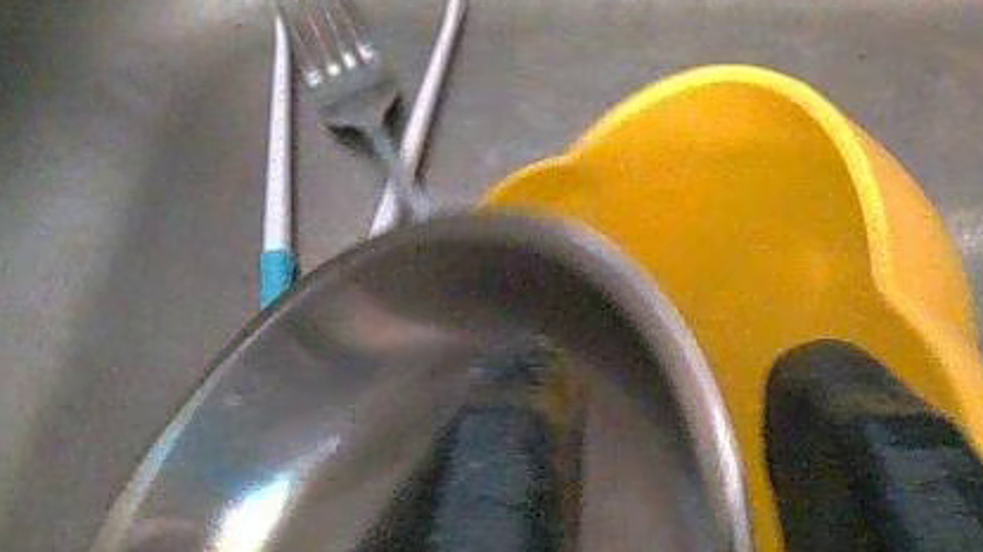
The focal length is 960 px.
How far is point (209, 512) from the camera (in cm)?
18.6
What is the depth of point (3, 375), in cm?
23.1
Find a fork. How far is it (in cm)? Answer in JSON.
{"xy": [354, 86], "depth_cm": 26.0}
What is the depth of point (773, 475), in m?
0.107
